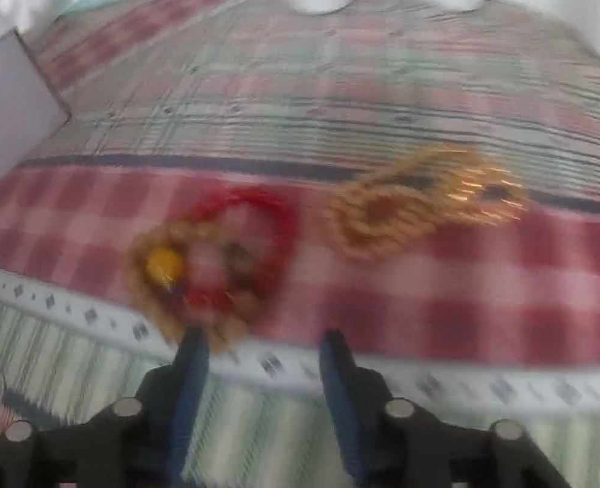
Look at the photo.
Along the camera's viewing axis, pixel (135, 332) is 15.8 centimetres out.
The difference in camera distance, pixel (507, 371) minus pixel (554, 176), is -4.3 centimetres.
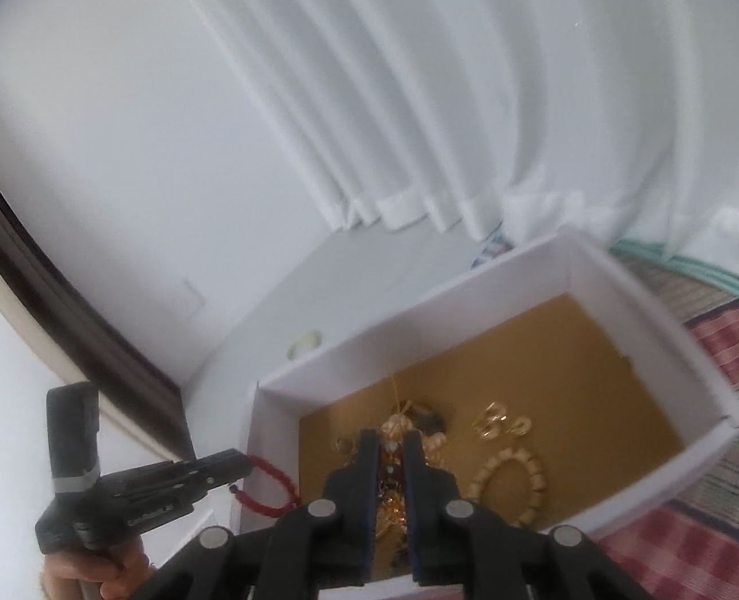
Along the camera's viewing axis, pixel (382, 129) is 60.5 centimetres out.
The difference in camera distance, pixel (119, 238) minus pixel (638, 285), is 44.7 centimetres.
